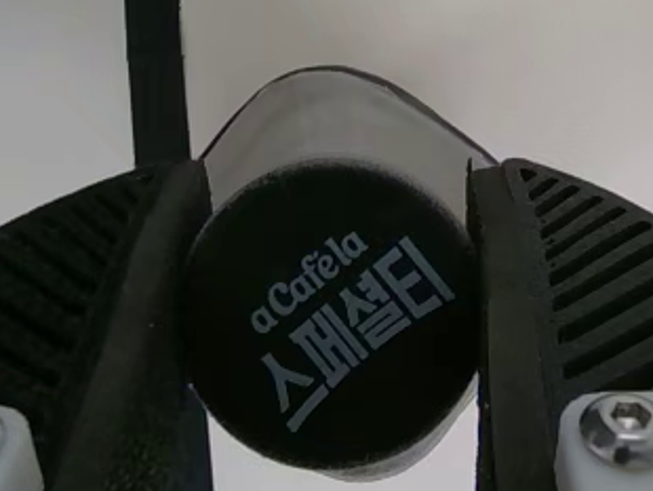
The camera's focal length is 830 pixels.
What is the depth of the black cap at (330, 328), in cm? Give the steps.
Real size: about 3.7 cm
Endpoints: (330, 163), (330, 468)
Size in pixels = 468 - 163 = 305 px
Depth = focal length * real size / size in pixels = 830 * 3.7 / 305 = 10.1 cm
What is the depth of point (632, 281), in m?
0.088
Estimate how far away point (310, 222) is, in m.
0.099
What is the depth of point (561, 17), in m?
0.295
